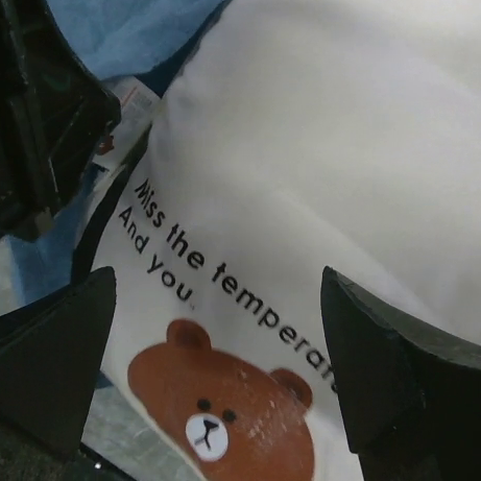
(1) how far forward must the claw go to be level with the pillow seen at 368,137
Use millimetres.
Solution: 50 mm.
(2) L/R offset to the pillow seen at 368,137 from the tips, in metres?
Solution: Right: 0.059 m.
